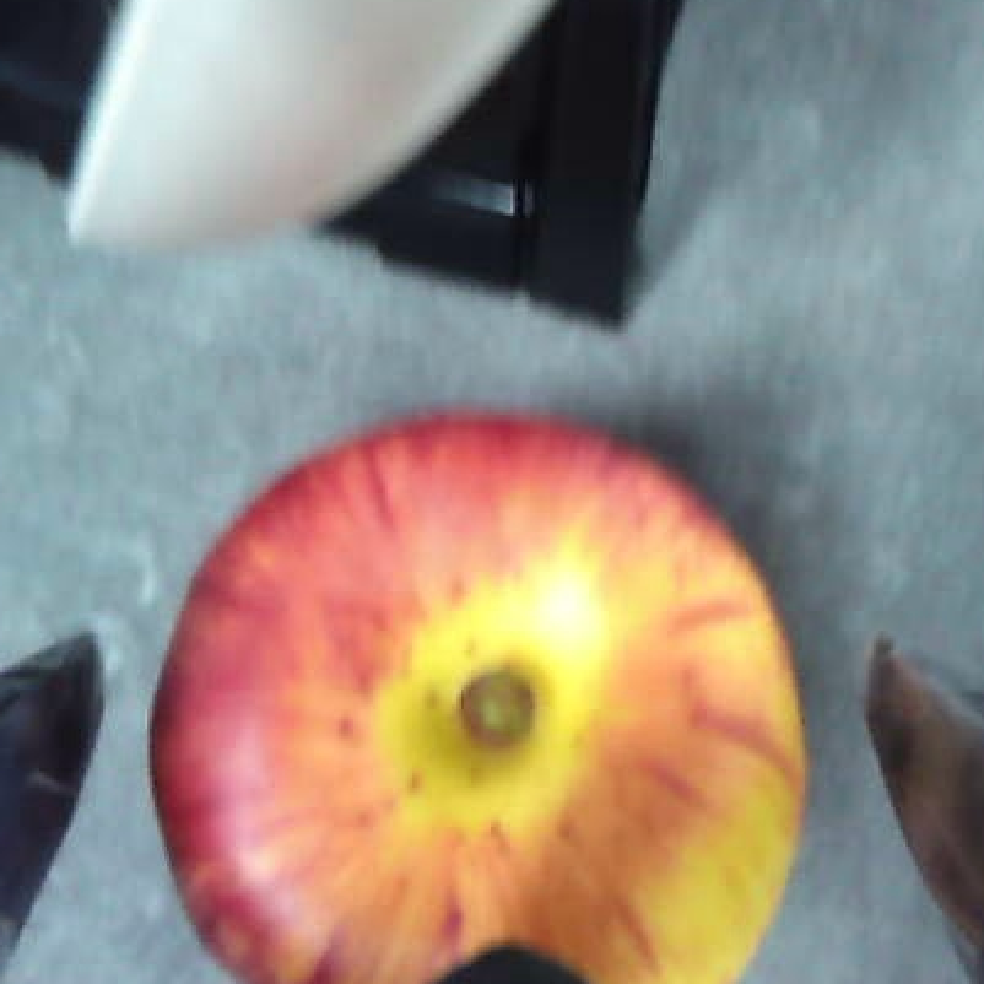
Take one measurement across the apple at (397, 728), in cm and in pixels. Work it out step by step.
True size ≈ 6.3 cm
Edge pixels: (153, 728), (801, 728)
Apparent size = 801 - 153 = 648 px
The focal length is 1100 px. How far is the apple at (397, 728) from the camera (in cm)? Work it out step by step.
Distance from the camera = focal length * true size / apparent size = 1100 * 6.3 / 648 = 10.7 cm
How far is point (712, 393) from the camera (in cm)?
17.9
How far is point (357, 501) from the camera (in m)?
0.110
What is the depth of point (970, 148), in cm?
18.9
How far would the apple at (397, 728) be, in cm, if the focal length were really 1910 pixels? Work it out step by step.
Distance from the camera = focal length * true size / apparent size = 1910 * 6.3 / 648 = 18.6 cm
